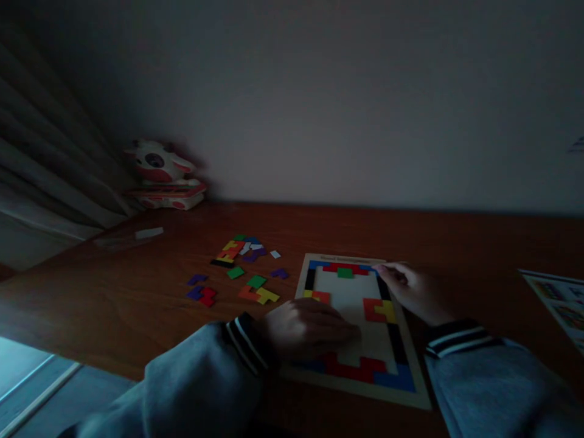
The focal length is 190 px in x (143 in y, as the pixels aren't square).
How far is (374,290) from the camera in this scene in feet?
1.153

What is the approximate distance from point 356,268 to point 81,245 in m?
0.764

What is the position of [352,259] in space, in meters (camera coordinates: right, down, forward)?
(0.134, 0.117, 0.421)

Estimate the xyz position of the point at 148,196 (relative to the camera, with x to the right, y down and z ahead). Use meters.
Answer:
(-0.522, -0.106, 0.676)

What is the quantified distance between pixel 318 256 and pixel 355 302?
14.0 centimetres

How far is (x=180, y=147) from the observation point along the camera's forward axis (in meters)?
0.620

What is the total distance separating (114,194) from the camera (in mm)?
612

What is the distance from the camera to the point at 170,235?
0.557 m

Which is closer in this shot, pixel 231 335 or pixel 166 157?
pixel 231 335

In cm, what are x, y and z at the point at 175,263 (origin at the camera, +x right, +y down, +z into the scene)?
(-28.0, 14.1, 45.1)

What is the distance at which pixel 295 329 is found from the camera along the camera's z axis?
0.775 feet

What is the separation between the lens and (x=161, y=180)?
2.179 ft

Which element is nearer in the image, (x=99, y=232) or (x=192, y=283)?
(x=192, y=283)

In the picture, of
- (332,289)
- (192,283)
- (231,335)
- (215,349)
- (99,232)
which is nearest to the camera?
(215,349)

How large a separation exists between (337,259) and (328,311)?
0.158 metres

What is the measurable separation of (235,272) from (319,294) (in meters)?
0.188

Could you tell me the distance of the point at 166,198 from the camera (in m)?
0.666

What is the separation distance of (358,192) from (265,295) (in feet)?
1.983

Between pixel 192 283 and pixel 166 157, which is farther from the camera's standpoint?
pixel 166 157

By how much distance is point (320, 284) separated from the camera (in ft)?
1.204

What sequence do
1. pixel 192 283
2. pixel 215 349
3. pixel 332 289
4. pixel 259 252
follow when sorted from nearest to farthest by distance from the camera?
pixel 215 349, pixel 332 289, pixel 192 283, pixel 259 252

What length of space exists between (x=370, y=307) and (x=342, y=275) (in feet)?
0.276

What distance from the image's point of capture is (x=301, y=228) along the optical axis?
21.02 inches
